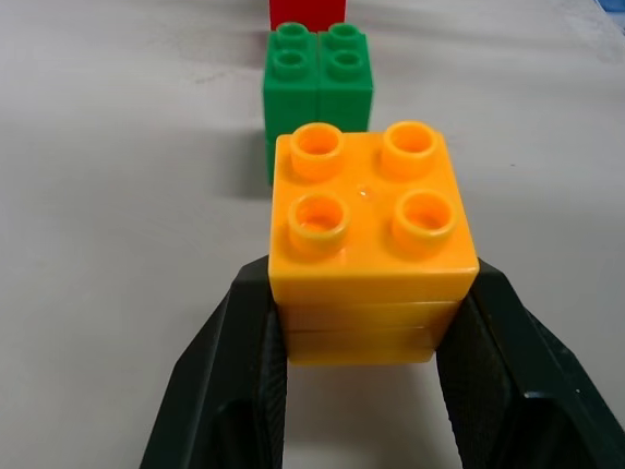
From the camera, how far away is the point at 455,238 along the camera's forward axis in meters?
0.069

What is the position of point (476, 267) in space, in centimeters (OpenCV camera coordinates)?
(2.6, 0.5, 6.7)

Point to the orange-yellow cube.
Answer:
[372,236]

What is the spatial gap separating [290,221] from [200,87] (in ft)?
0.477

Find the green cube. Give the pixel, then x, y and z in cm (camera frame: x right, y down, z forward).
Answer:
(312, 83), at (0.0, -4.5, 12.9)

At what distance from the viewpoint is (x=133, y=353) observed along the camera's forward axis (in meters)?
0.108

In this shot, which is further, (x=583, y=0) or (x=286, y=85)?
(x=583, y=0)

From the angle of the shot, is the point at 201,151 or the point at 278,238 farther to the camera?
the point at 201,151

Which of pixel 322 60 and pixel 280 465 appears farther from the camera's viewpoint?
pixel 322 60

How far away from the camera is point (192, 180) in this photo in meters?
0.152

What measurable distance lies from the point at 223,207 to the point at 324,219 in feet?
0.258

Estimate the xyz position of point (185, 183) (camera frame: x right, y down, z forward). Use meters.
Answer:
(-0.044, -0.018, 0.150)

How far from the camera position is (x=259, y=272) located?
0.269ft

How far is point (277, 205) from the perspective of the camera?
75 mm

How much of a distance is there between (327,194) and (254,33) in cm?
18.4

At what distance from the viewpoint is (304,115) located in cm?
13.4

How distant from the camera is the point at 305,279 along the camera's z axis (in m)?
0.067

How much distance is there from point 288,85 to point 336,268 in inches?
3.12

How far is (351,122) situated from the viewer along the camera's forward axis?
0.136 m
